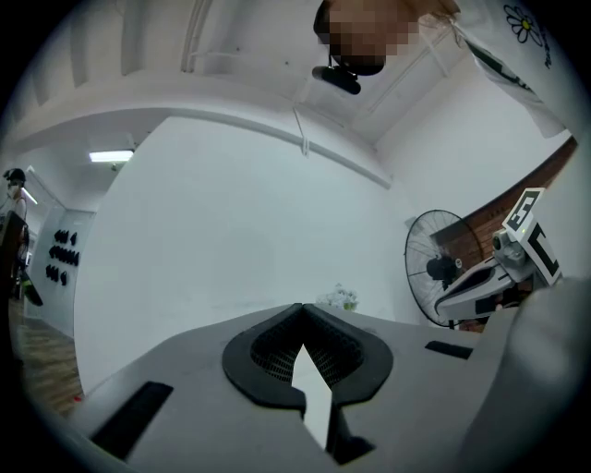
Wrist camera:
shallower of point (421, 255) and point (412, 205): point (421, 255)
measured distance point (427, 230) to point (306, 166) (m): 0.93
point (306, 166) vs point (226, 239) farther: point (306, 166)
nearest to cam (point (399, 164)|point (315, 189)): point (315, 189)
sensor-to-point (427, 230) distance (m): 0.74
real distance point (315, 189) to point (226, 239) (m): 0.58
